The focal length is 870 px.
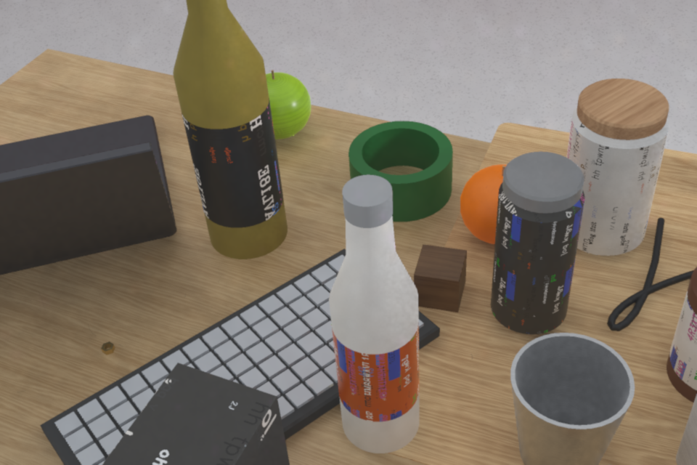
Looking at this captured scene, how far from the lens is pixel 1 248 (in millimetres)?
773

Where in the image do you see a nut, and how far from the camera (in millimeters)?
[107,346], 752 millimeters

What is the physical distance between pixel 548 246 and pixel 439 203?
0.21 meters

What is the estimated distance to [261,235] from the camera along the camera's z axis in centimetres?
81.1

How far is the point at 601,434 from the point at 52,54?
0.86 m

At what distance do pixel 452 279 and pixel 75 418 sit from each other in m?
0.32

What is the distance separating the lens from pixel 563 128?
199.9cm

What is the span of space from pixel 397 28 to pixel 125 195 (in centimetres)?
175.2

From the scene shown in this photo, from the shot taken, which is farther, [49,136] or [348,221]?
[49,136]

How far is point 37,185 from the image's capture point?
678mm

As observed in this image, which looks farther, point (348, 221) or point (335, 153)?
point (335, 153)

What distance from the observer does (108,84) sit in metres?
1.07

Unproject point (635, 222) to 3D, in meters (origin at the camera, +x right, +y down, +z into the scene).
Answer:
(0.253, -0.009, 0.769)

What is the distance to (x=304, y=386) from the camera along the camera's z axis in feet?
2.25

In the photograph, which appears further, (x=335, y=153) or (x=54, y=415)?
(x=335, y=153)

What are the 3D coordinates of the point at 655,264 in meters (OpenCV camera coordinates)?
(0.273, 0.029, 0.777)

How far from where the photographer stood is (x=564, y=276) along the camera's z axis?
2.264 ft

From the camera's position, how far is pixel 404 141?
89.5cm
